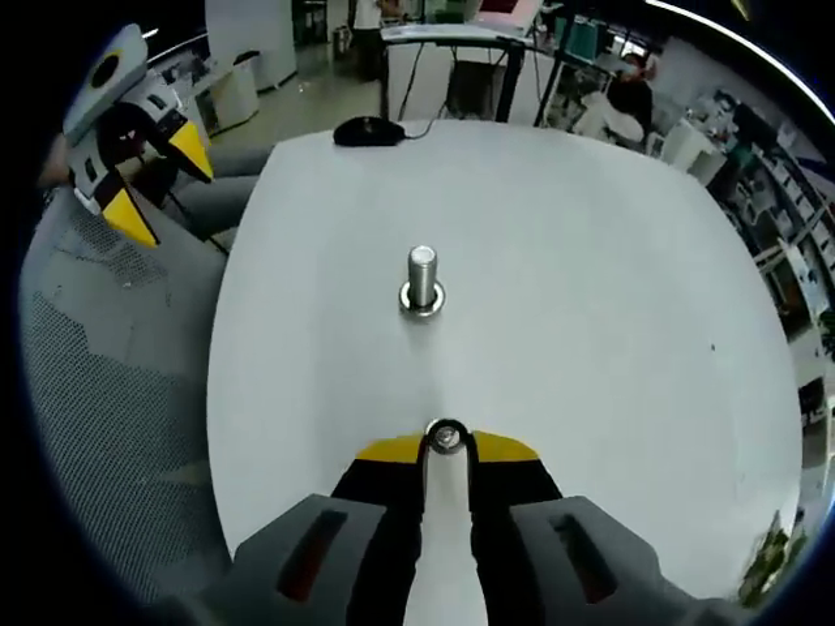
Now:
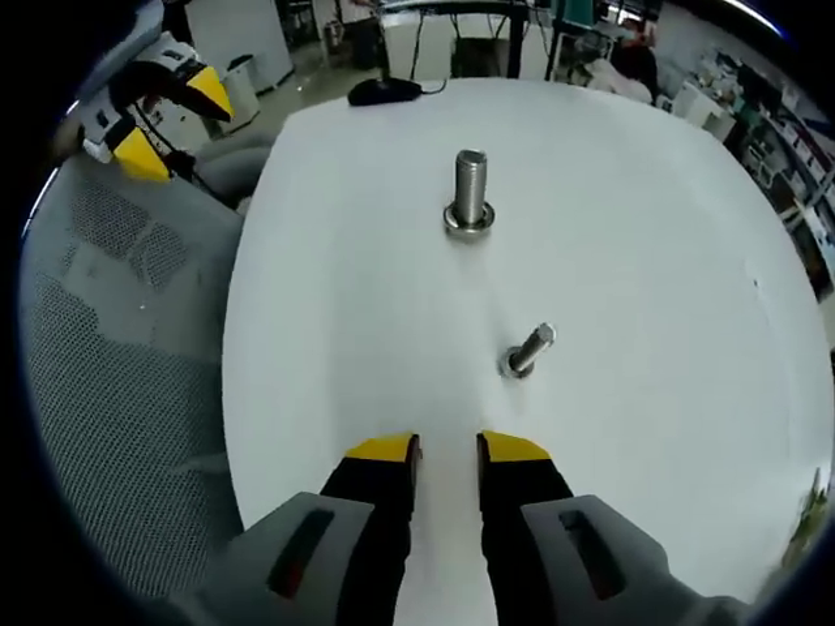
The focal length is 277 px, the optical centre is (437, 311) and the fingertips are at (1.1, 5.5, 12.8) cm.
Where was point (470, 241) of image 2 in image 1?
[422, 322]
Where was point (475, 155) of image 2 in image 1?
[426, 256]
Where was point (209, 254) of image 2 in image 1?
[192, 286]
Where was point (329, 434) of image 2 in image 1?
[307, 456]
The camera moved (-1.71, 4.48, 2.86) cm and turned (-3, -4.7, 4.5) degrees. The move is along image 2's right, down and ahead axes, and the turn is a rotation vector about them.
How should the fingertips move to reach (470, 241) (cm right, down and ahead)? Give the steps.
Same point in image 1: (422, 322)
Lens distortion: small
Without the rotation = (422, 322) rotated by (3, 4.7, -4.5) degrees = (445, 308)
Parallax in y = 308 − 241 = 67 px
Pixels from centre = 308 − 311 = -3 px
Depth = (focal length × move down − pixels from centre × move ahead) ÷ parallax = (277 × 4.48 − (-3) × 2.86) ÷ 67 = (1240.96 − (-8.58)) ÷ 67 = 1249.54 ÷ 67 = 18.6 cm
Right of the camera = (x − centre x) × depth ÷ focal length = (470 − 437) × 18.6 ÷ 277 = 2.2 cm
Down from the camera = (y − centre y) × depth ÷ focal length = (241 − 311) × 18.6 ÷ 277 = -4.7 cm
Offset = (right, down, depth) − fingertips = (2.2, -4.7, 18.6) − (1.1, 5.5, 12.8) = (1.1, -10.2, 5.8) cm
If I closed now, would that point be between the fingertips? no
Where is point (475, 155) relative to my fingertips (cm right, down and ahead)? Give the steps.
Same point in image 1: (426, 256)
Lens distortion: too large to triangulate
Depth by eye ≈ 14.0 cm
Right of the camera ≈ 2.2 cm
Down from the camera ≈ -8.9 cm
Offset = (right, down, depth) − fingertips = (2.2, -8.9, 14.0) − (1.1, 5.5, 12.8) = (1.1, -14.4, 1.2) cm
If I closed now, would that point be between the fingertips? no
